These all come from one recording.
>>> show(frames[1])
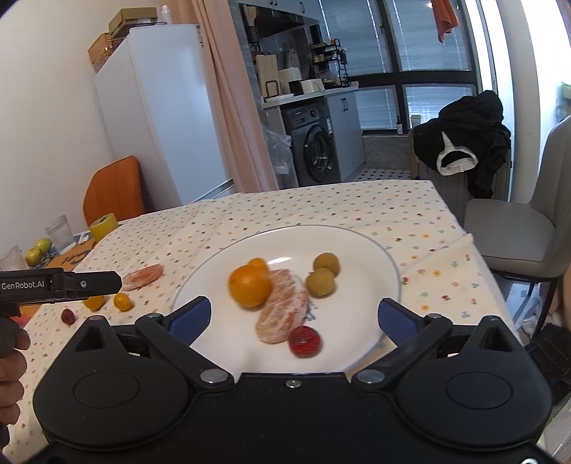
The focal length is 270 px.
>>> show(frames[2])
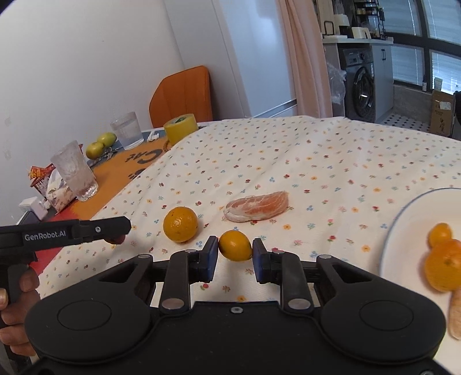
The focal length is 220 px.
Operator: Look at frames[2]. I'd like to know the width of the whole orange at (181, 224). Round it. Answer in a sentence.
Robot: It measures about 4 centimeters.
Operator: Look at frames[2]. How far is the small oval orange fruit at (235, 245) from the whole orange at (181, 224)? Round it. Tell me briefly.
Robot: Roughly 10 centimeters in a straight line.
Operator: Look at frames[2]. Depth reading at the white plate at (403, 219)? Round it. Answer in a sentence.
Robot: I'd estimate 13 centimeters.
